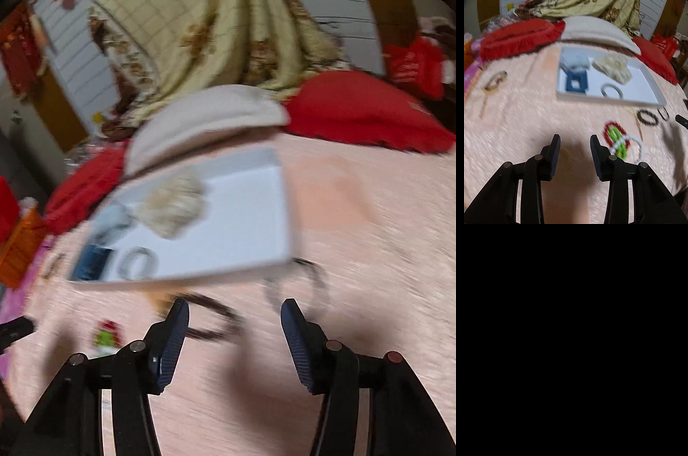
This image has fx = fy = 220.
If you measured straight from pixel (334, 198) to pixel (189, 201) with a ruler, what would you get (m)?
0.185 m
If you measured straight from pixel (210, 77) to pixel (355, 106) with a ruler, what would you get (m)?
0.602 m
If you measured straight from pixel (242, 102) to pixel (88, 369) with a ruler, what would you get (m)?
0.450 m
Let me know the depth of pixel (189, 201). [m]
0.285 m
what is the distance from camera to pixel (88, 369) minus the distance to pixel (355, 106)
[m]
-0.248 m
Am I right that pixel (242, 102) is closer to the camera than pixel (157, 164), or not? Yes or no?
yes
